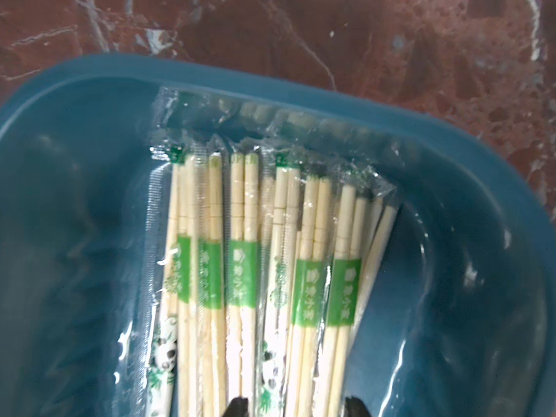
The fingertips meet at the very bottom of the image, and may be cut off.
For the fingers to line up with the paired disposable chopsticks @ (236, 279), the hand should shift 27mm left.
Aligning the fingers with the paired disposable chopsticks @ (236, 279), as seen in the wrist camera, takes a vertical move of 4mm up.
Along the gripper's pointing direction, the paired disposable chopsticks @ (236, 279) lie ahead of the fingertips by 54mm.
